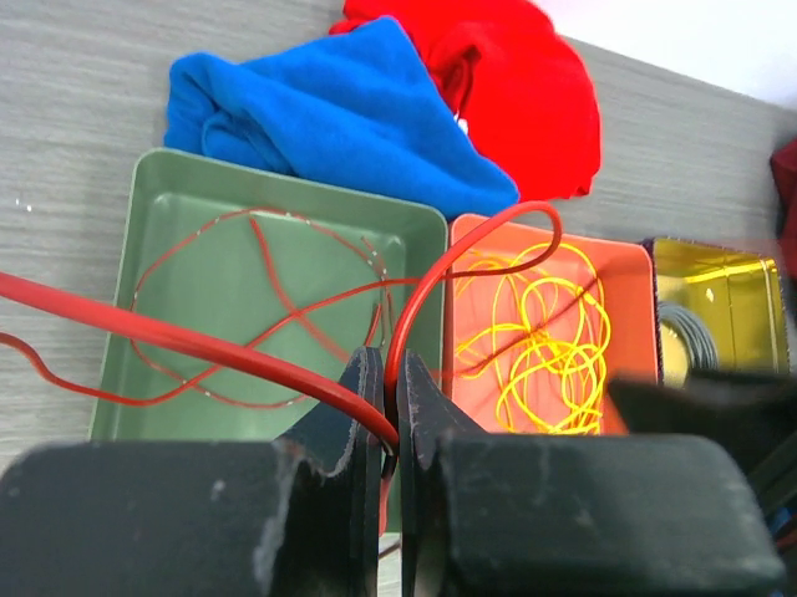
### If this photo were rotated 180 degrees, which side would the orange tray @ (624, 268) be on, left or right?
(1) right
(2) left
(2)

### If the photo were flipped horizontally, which side would the orange tray @ (624, 268) be on, left or right?
(1) left
(2) right
(1)

